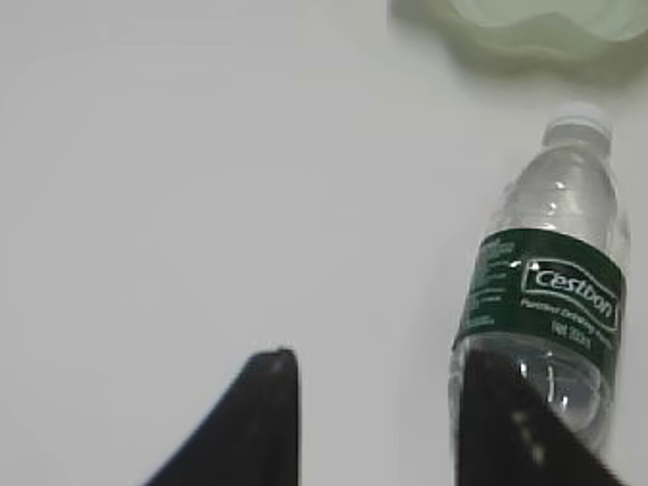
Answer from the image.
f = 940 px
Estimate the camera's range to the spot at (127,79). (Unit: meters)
0.531m
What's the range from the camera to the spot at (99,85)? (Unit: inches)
20.8in
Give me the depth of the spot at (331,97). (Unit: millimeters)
518mm
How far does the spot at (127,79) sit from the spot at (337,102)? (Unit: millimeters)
120mm
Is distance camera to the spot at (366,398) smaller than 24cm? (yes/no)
no
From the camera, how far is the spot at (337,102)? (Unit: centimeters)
51.5cm
